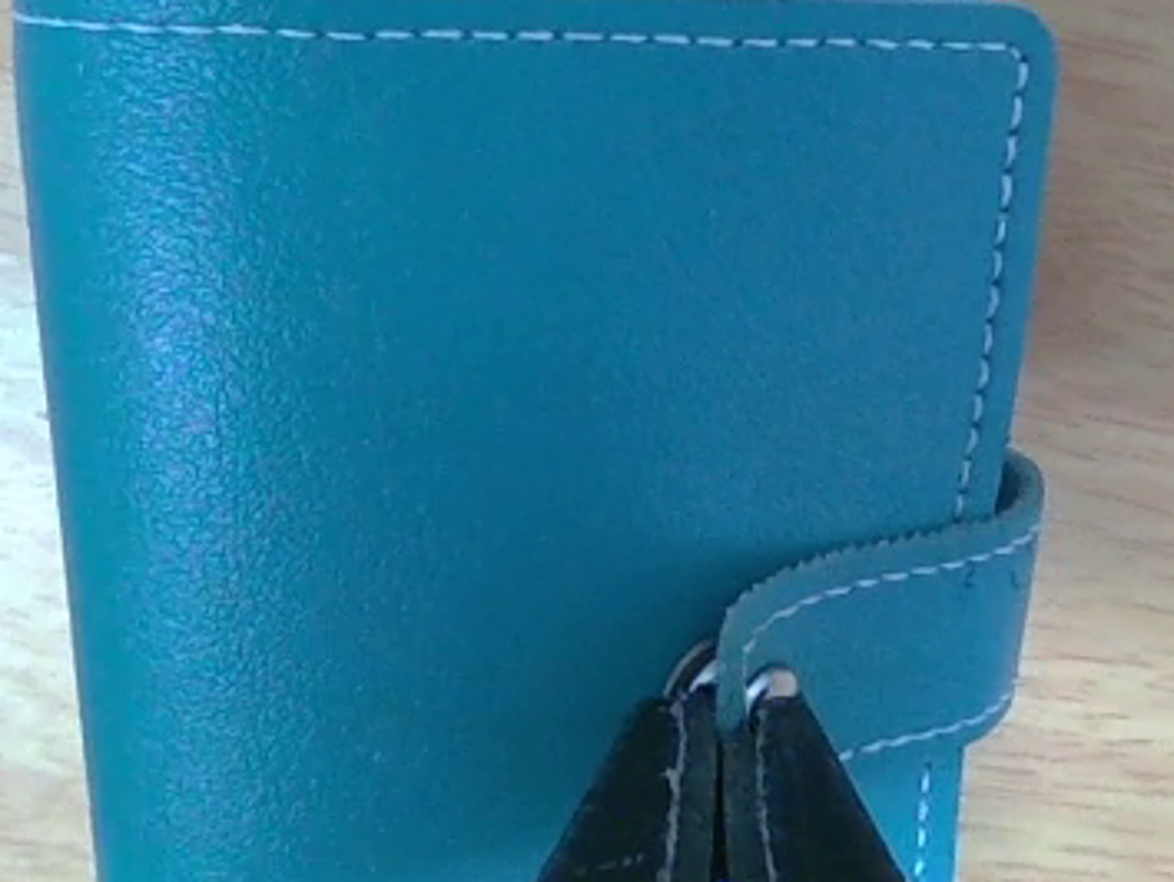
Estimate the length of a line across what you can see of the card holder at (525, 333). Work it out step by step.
Real size ≈ 7.4 cm
Opposite edges: (64, 535), (1036, 535)
Size in pixels = 1036 − 64 = 972 px
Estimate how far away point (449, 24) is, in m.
0.082
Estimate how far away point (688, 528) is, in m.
0.097
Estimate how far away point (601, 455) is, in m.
0.094
